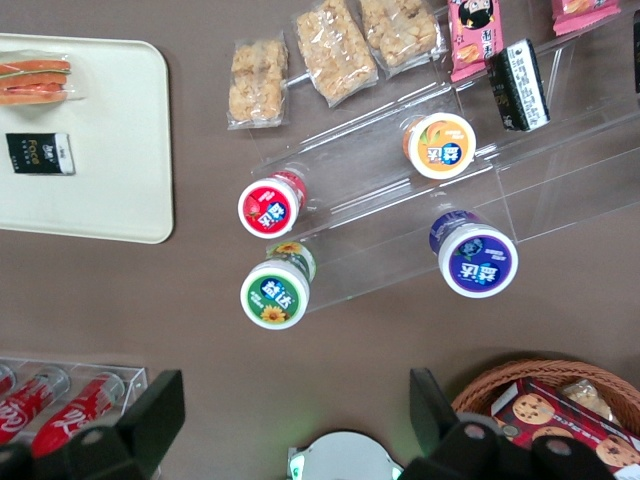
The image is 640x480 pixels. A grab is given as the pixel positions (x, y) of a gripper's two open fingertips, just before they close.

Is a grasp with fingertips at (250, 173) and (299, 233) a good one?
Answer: Yes

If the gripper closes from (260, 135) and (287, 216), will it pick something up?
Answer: No

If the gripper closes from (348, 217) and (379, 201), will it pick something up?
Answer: No

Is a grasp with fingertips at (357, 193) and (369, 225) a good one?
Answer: Yes

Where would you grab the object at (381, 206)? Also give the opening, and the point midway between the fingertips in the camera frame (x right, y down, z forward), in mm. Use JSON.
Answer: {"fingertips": [[362, 197], [374, 218]], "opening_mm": 32, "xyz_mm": [58, -42, 505]}

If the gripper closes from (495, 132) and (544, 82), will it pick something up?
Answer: Yes

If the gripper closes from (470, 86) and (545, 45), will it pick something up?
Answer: Yes

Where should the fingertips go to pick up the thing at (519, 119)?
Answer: [[476, 62], [548, 97]]

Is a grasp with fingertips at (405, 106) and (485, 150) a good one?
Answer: Yes

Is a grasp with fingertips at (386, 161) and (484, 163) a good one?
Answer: Yes

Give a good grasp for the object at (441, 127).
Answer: [[388, 140], [485, 149]]

